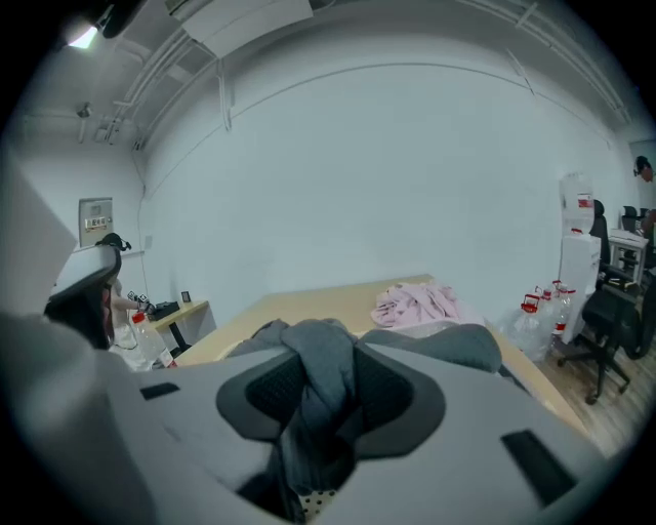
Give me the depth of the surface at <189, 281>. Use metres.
1.257 m
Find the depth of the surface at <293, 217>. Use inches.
35.1 in
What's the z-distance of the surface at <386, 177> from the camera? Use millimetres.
739 mm
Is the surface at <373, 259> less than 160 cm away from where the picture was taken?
Yes
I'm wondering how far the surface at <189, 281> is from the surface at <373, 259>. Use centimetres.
175.9 cm
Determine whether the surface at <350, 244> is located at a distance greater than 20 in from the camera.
Yes
